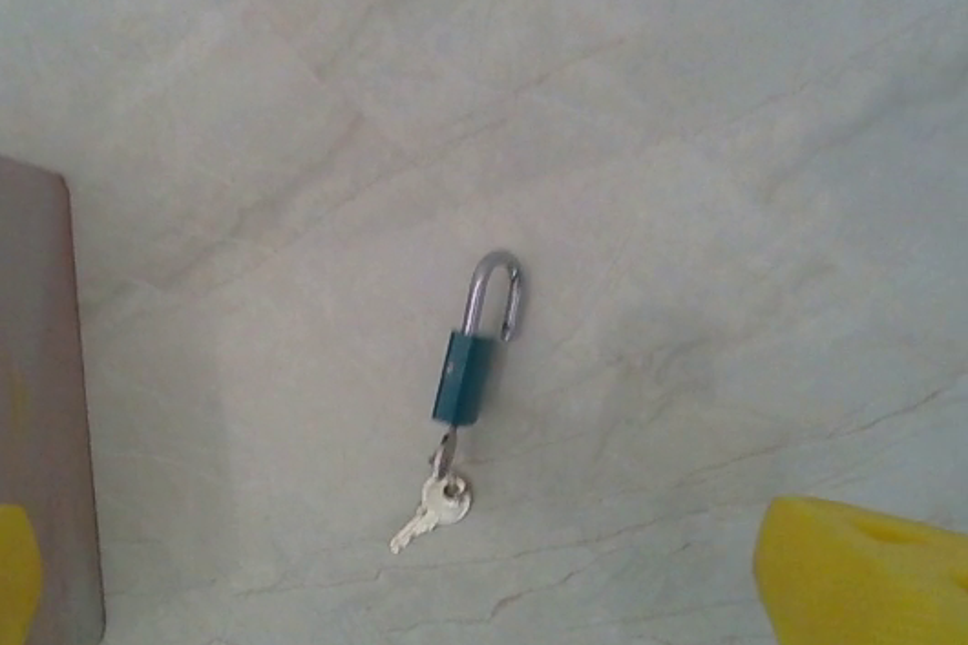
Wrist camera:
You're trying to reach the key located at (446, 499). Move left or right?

right

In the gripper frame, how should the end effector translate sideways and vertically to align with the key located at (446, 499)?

0.017 m to the right; 0.079 m down

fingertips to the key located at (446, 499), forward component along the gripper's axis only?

about 0.089 m

